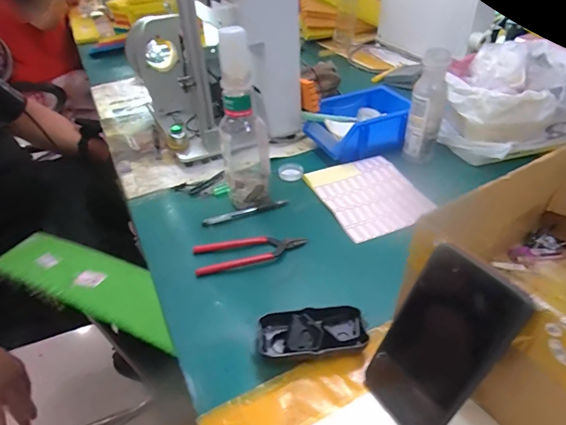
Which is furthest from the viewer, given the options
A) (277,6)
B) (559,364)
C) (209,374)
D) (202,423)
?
(277,6)

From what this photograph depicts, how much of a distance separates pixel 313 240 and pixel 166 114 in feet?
1.62

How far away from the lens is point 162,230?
1.786 feet

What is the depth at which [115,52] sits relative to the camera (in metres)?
1.33

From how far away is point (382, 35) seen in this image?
1.24m

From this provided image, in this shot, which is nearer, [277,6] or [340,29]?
[277,6]

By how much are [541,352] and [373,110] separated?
55.3cm

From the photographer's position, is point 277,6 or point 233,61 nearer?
point 233,61

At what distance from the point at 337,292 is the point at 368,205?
0.16 meters

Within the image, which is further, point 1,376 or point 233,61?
point 1,376

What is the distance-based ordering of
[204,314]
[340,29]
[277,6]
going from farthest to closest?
1. [340,29]
2. [277,6]
3. [204,314]

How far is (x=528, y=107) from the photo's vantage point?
59.0cm

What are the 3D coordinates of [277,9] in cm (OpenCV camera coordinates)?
(-0.8, -32.1, 61.6)

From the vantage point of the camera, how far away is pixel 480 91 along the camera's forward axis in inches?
23.94

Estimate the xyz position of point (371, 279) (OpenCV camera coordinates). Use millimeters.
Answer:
(113, 85, 495)

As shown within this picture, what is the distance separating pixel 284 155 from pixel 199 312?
1.204 feet

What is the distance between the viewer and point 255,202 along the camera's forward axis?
0.58 meters

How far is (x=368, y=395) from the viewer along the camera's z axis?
0.36 m

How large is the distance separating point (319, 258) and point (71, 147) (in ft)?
3.19

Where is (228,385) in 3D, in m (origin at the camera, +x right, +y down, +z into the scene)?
(-0.051, 0.165, 0.370)

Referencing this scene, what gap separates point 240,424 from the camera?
0.34m

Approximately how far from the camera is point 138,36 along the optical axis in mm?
740

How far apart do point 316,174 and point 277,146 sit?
0.446 feet
